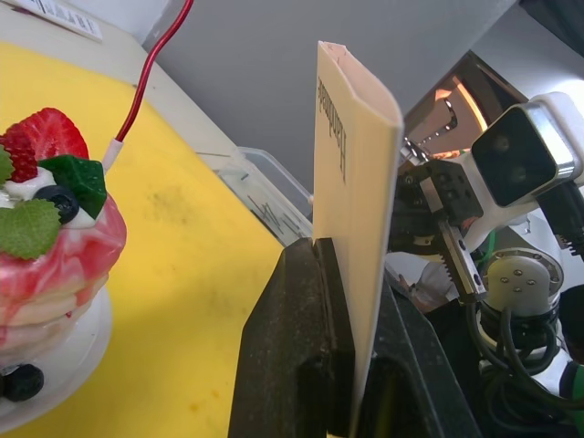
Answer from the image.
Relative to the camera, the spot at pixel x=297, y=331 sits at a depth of 60mm.
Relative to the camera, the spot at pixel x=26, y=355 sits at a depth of 139mm.
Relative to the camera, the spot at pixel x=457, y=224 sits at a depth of 202mm.
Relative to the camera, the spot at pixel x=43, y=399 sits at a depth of 140mm.
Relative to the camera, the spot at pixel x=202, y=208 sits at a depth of 381mm.
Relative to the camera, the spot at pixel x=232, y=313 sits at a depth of 284mm.
